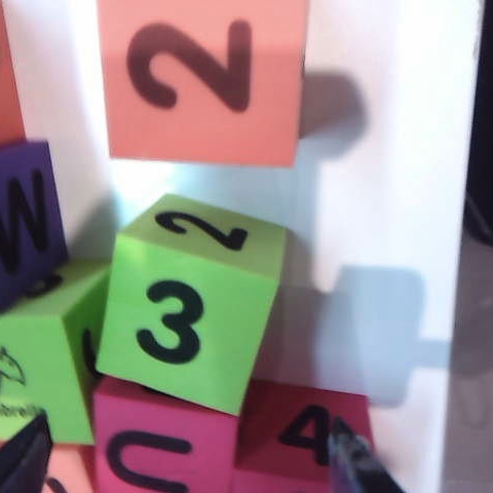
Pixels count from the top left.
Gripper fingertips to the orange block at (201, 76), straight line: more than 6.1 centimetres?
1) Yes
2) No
1
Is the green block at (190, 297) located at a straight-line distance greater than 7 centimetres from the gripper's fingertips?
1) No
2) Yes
1
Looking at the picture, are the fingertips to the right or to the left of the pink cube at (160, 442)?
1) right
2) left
1
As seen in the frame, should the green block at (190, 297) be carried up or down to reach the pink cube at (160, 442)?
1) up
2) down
2
